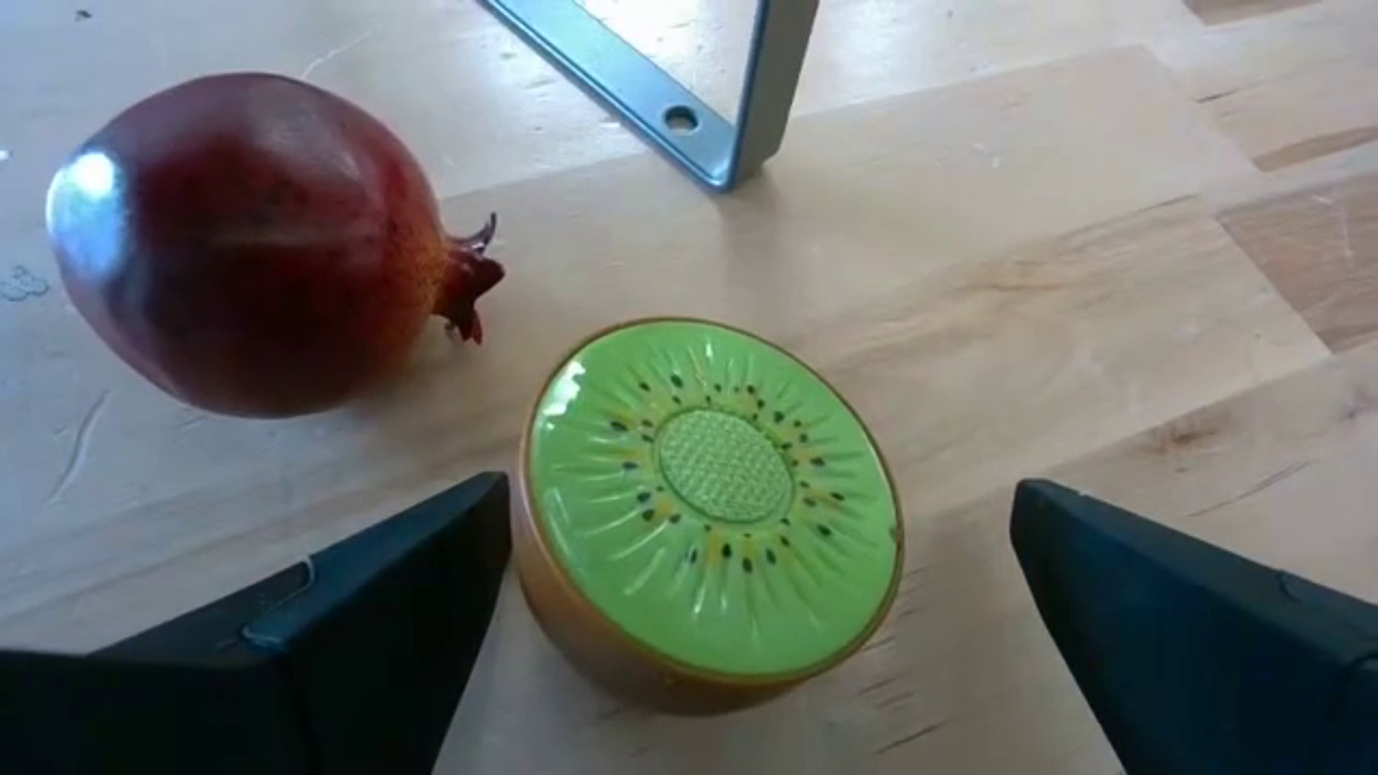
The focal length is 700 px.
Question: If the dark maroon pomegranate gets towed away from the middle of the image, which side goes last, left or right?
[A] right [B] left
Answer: A

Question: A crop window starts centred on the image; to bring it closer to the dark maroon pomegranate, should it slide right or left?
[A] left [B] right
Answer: A

